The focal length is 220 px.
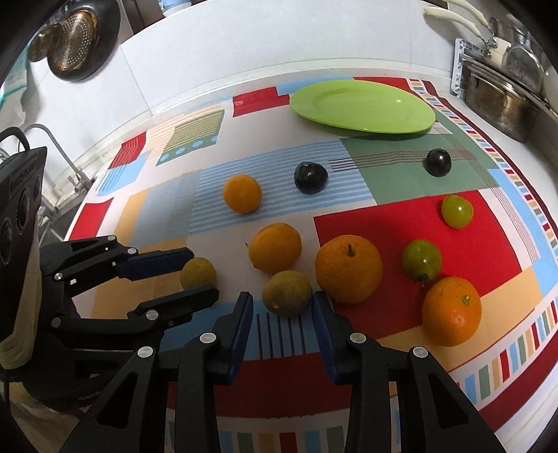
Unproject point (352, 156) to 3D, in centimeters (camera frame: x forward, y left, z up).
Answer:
(20.2, -7.2, 8.6)

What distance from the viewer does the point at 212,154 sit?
253 mm

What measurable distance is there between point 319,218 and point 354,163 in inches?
3.14

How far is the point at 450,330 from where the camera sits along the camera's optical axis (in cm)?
8.0

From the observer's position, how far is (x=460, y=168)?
17.2cm

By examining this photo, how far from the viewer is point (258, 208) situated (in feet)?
0.600

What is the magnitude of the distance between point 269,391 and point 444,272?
0.142m

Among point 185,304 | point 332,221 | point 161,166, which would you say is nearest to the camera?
point 185,304

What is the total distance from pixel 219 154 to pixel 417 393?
285mm

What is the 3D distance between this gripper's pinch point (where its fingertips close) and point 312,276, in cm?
2.5

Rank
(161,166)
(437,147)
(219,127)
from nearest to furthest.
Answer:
1. (437,147)
2. (161,166)
3. (219,127)

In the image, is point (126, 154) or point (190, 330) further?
point (126, 154)

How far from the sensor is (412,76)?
0.300 metres

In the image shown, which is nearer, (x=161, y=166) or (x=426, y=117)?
(x=426, y=117)

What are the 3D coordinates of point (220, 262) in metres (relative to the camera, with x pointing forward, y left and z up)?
(0.159, 0.047, -0.018)

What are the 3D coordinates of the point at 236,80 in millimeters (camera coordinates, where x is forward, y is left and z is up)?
(328, 88, 309)

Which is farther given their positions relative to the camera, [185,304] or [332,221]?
[332,221]

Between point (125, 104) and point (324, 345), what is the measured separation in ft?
1.801

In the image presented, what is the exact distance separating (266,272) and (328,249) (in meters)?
0.044

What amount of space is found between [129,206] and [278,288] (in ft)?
0.805

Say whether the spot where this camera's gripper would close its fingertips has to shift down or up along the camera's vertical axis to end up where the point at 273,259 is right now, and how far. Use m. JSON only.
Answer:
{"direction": "up", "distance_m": 0.025}

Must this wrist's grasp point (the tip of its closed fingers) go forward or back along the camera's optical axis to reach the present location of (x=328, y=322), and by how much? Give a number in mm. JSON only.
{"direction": "back", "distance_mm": 42}

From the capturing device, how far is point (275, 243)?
12.9 centimetres

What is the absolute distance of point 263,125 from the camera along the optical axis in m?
0.275

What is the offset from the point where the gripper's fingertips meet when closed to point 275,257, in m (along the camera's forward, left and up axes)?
(0.000, 0.005, 0.026)

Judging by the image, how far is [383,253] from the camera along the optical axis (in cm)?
13.9

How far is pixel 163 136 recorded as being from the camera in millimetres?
344
